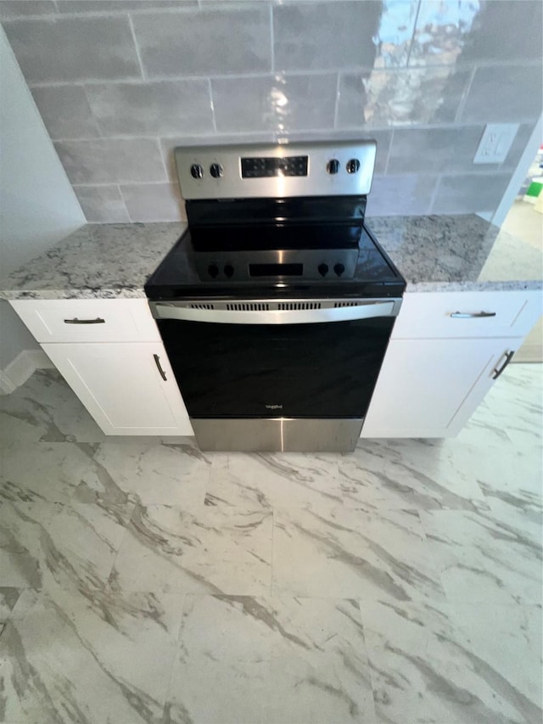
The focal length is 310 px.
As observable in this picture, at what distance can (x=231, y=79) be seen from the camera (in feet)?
3.30

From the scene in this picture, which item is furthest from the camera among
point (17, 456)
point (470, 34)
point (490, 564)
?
point (17, 456)

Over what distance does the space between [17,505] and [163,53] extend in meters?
1.76

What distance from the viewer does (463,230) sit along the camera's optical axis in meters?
1.13

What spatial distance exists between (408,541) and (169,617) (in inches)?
34.5

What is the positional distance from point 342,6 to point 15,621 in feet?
7.13

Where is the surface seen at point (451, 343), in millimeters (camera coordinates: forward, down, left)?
(997, -60, -583)

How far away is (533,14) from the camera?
0.90 meters

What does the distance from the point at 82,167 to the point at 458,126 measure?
54.5 inches

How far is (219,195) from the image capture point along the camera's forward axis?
1114 mm

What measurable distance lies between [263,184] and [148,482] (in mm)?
1287

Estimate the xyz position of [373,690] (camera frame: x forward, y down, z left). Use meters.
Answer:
(0.88, 0.94, -0.29)

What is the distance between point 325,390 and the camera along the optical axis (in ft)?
3.69

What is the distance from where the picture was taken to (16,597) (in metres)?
1.07

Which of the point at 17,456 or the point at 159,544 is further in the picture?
the point at 17,456

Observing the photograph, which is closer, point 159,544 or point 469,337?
point 469,337

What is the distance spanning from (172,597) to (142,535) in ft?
0.84

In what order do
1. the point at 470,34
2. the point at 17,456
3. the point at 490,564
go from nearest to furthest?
1. the point at 470,34
2. the point at 490,564
3. the point at 17,456

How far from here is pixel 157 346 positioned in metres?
1.03

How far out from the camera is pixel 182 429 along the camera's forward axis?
1341mm

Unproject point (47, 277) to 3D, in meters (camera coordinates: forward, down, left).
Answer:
(0.95, -0.26, 0.69)

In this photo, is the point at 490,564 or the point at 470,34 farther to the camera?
the point at 490,564

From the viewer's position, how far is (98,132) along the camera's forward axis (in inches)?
43.9
